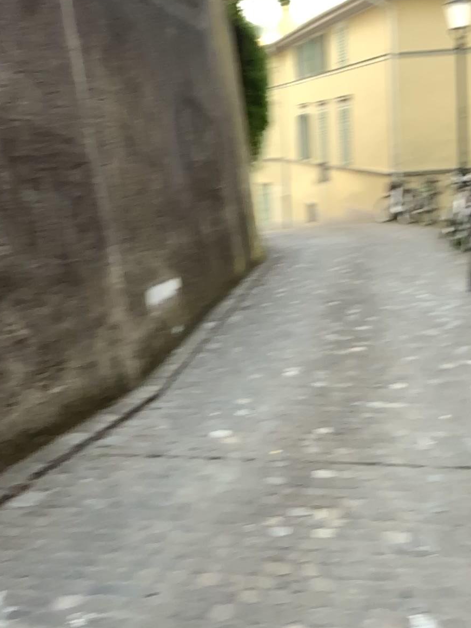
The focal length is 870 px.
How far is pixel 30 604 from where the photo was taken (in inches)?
115

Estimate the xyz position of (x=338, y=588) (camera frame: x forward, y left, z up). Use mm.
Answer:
(2956, -341, -905)

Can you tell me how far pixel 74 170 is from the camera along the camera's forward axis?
16.2 ft

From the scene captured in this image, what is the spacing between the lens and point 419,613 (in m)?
2.79

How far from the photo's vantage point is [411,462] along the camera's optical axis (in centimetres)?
405

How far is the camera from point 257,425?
466cm

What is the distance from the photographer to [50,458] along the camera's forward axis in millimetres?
4243

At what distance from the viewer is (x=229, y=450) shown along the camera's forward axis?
431 centimetres

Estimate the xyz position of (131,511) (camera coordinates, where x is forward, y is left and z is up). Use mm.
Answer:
(3634, 425, -804)

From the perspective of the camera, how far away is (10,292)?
14.0 feet

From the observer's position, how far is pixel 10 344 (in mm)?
4254
